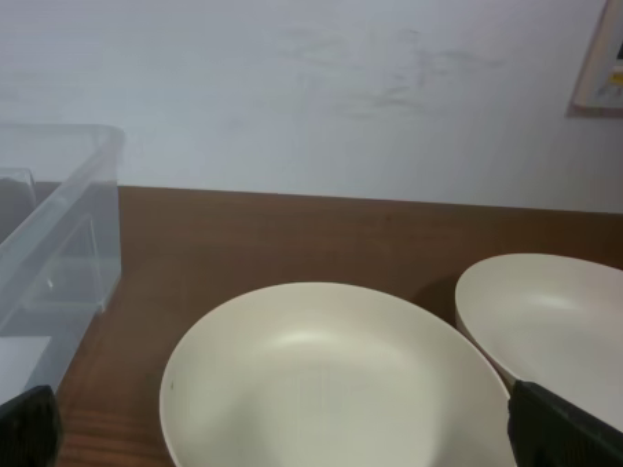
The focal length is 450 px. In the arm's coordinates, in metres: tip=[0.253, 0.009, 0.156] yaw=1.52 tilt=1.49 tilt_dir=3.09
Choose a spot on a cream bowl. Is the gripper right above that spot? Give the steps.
Cream bowl: at (333, 393)
Going straight down, the gripper lands: below the image
Error right in the image ≈ 0.048 m
Error up in the image ≈ 0.160 m
Image right, in the arm's axes = (cos(yaw), sin(yaw)) = (cos(1.52), sin(1.52)) = (0.051, 0.999)
Image up, in the arm's axes = (-sin(yaw), cos(yaw)) = (-0.999, 0.051)
Move = error right × image right + error up × image up = 0.048 × (0.051, 0.999) + 0.160 × (-0.999, 0.051) = (-0.157, 0.056) m
Target = tip + move = (0.253, 0.009) + (-0.157, 0.056) = (0.096, 0.065) m
Distance to move = √((-0.157)² + 0.056²) = 0.167 m
Lined up (within 0.02 m)? 0.167 ≥ 0.02, so no
